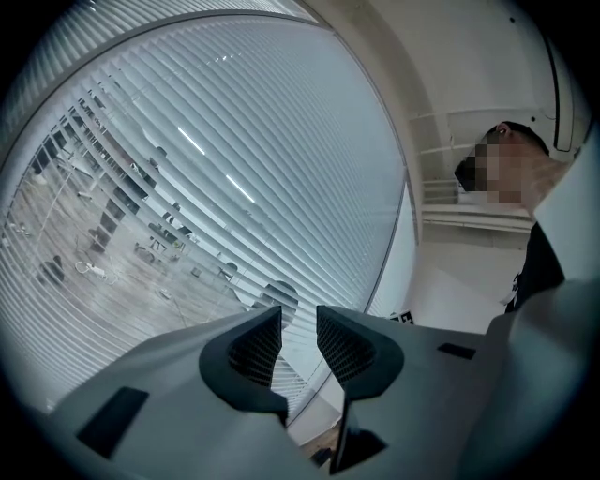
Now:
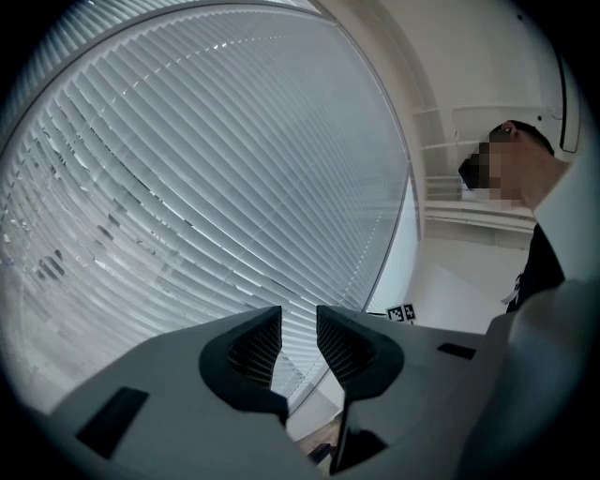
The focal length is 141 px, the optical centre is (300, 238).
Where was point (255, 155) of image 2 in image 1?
[262, 161]
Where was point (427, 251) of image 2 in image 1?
[426, 254]
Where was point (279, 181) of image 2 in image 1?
[285, 186]
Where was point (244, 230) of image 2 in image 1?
[251, 233]
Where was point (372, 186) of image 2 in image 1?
[371, 191]
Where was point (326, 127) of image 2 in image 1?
[328, 135]
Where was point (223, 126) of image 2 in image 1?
[232, 133]
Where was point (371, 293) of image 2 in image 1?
[372, 295]
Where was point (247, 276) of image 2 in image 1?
[253, 277]
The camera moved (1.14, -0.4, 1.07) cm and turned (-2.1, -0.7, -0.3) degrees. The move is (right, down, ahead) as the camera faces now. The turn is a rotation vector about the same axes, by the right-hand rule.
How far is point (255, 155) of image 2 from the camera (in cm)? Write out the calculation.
Match in image 1: (262, 161)
Lens distortion: too large to triangulate
Estimated depth ~ 20.3 cm
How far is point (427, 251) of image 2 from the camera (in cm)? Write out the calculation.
Match in image 1: (426, 254)
Lens distortion: too large to triangulate
Estimated depth ~ 142.9 cm
